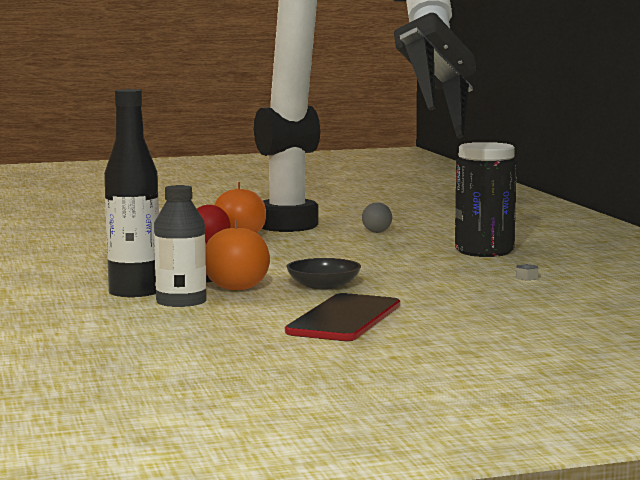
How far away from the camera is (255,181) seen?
2.314 metres

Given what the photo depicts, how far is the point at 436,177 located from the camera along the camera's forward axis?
7.710ft

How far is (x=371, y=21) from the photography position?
4369 mm

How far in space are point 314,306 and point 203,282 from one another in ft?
0.415

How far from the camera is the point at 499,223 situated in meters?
1.689

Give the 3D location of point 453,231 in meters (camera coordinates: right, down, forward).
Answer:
(0.188, -0.012, 1.867)

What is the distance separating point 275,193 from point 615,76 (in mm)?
530

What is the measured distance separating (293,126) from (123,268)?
443 millimetres

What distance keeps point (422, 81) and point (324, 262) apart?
25.7 cm

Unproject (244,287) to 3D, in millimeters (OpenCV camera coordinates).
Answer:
(-86, 54, 1514)

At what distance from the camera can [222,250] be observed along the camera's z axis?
4.911ft

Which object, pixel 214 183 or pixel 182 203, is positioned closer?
pixel 182 203

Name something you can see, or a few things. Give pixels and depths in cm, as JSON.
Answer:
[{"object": "bowl", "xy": [329, 267], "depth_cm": 158.4}, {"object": "jar", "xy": [485, 199], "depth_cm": 168.1}]

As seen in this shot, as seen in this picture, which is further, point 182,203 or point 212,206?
point 212,206

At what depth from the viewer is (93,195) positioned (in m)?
2.178

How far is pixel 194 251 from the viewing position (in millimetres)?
1450

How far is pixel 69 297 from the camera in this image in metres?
1.501

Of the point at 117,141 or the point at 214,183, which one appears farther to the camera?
the point at 214,183
